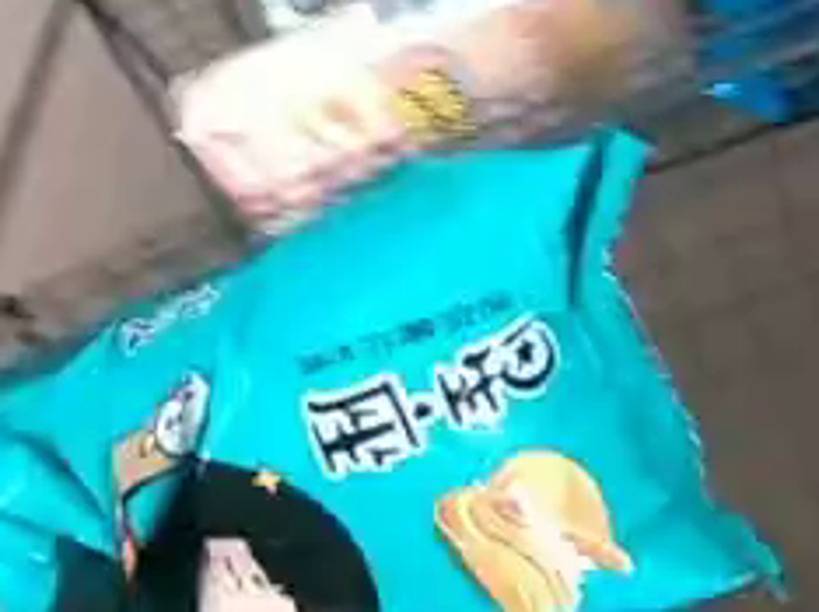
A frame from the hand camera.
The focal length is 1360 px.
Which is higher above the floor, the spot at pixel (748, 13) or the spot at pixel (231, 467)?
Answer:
The spot at pixel (231, 467)
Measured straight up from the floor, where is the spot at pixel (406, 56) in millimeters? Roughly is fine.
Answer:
About 197 mm
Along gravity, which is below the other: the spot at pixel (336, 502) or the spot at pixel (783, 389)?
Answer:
The spot at pixel (783, 389)
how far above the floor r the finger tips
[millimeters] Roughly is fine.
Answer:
About 467 mm
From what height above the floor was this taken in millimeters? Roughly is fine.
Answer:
About 596 mm
